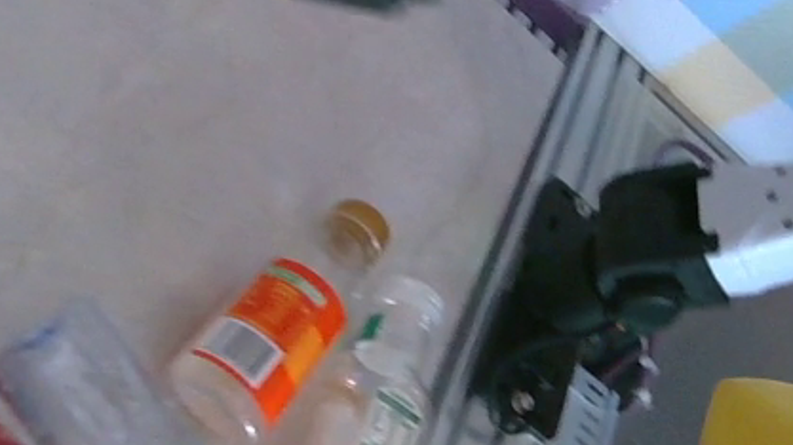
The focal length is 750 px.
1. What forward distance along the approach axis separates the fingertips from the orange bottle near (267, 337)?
Close to 21.6cm.
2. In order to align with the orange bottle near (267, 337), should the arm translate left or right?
Looks like left.
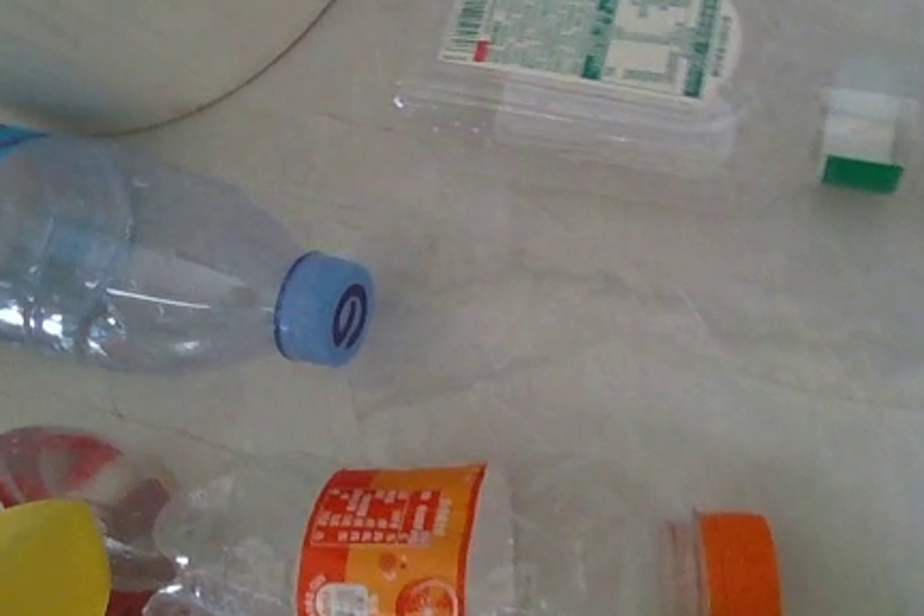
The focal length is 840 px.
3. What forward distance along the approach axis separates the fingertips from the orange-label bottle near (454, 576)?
Close to 6.8cm.
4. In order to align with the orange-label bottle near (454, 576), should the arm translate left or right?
Looks like left.
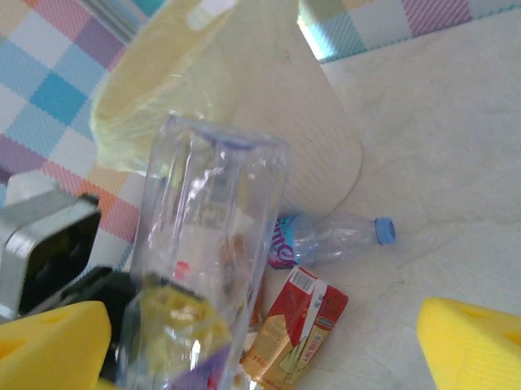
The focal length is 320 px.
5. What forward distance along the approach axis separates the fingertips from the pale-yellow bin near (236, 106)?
Close to 24.1cm.
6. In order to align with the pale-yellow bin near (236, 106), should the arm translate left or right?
Looks like left.
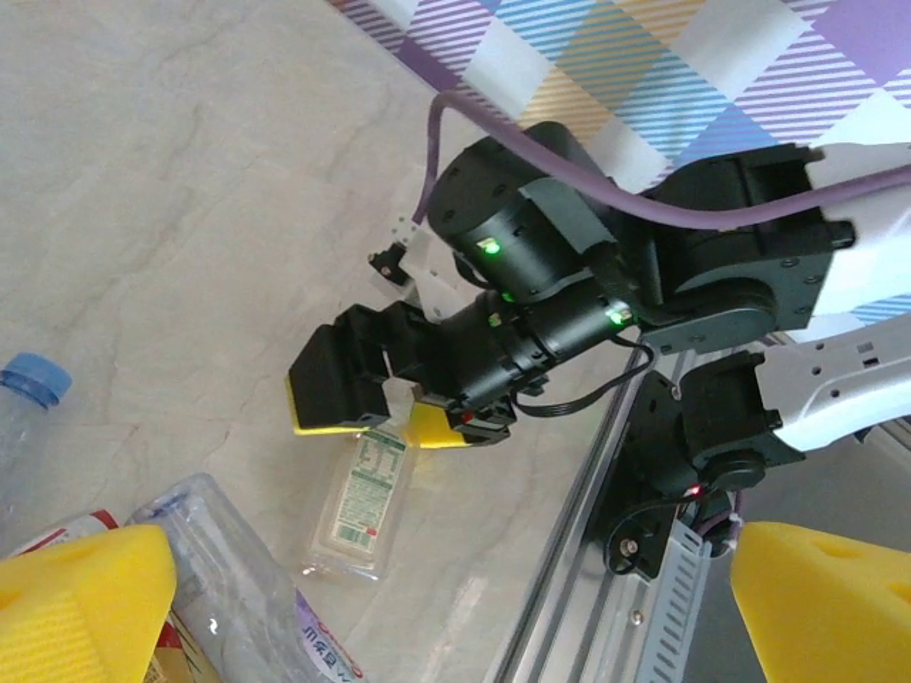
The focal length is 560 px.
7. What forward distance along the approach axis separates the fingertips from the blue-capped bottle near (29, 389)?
Close to 19.0cm.
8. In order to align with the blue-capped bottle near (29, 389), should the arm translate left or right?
Looks like left.
